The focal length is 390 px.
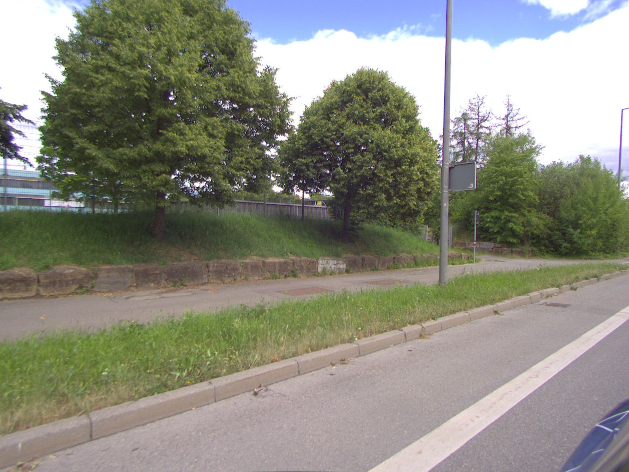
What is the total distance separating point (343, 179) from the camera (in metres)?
15.9

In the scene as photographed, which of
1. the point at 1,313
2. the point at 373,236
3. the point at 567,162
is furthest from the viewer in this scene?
the point at 567,162

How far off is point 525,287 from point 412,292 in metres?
3.25

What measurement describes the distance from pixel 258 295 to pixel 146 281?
3.47m

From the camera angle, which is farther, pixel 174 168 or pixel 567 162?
pixel 567 162

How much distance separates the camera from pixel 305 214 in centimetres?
2073

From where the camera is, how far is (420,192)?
17.1 meters

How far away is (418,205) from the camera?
664 inches

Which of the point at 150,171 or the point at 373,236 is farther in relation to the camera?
the point at 373,236

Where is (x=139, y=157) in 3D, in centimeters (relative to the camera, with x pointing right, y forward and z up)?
(-462, 1005, 198)

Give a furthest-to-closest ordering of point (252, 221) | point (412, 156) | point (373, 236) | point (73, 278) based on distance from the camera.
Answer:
point (373, 236), point (252, 221), point (412, 156), point (73, 278)

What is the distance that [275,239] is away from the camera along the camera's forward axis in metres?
16.0

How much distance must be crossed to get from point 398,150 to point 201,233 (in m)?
8.09

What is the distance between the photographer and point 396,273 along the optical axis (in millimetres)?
16219

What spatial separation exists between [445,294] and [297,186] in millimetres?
10644

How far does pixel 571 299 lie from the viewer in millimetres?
9180

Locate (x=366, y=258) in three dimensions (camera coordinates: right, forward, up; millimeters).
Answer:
(2249, 17258, -944)

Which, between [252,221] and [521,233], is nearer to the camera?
[252,221]

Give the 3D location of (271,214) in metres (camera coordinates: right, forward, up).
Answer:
(-2.07, 18.75, 1.02)

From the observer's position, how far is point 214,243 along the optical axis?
14.0 metres

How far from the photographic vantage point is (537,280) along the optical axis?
407 inches

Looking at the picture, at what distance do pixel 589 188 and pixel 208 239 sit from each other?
89.7ft

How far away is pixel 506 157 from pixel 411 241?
13341 millimetres
